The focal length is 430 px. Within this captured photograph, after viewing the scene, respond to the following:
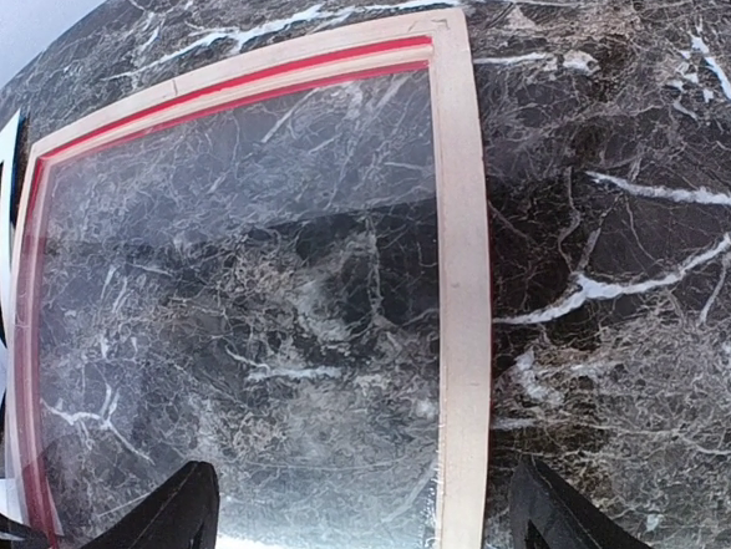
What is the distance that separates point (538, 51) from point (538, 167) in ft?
0.194

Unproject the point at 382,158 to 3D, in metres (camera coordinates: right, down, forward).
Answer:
(0.008, -0.051, 0.185)

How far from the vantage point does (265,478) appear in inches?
7.23

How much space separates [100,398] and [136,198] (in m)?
0.129

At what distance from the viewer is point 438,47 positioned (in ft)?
0.539

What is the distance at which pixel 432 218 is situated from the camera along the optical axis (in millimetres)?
174

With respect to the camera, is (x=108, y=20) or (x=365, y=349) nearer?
(x=365, y=349)

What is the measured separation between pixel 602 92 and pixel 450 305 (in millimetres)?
117

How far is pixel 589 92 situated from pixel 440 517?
0.193 metres

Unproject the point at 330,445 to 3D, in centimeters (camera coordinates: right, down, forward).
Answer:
(-1.5, 7.4, 17.6)

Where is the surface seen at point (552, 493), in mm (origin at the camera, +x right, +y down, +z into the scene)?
(38, 44, 73)

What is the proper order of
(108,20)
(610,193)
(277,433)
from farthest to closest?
1. (108,20)
2. (277,433)
3. (610,193)

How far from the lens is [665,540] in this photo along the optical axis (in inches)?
4.86

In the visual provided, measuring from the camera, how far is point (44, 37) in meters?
0.341

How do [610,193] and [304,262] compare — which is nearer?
[610,193]

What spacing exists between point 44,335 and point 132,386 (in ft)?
0.373

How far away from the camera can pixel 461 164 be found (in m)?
0.160

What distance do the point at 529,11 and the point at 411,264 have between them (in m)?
0.138

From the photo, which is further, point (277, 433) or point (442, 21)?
point (277, 433)

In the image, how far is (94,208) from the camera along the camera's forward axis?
24.9cm

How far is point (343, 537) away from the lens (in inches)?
6.63

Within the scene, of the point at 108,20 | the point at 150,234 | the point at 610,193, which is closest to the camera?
the point at 610,193

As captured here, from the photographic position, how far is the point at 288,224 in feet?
0.642
